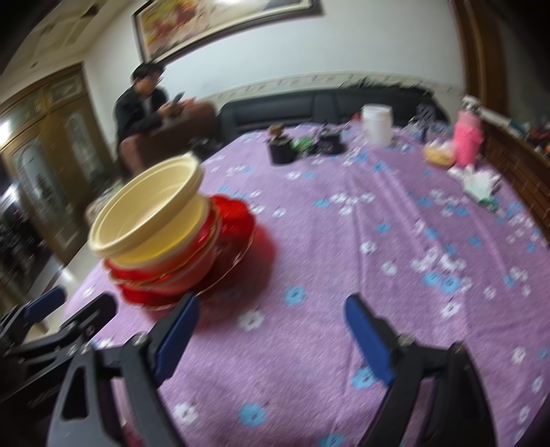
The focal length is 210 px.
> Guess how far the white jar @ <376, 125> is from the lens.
0.442 metres.
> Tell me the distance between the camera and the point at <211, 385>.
0.151 metres.
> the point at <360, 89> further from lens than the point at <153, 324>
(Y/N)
Y.
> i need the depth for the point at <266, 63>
1.338 metres.
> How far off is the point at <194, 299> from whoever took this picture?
0.109 metres.
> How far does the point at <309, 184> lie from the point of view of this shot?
0.383 metres.
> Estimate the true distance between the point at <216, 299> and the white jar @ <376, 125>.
0.536 metres.
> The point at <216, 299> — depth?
0.229 metres.
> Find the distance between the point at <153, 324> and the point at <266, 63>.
1.948 metres.
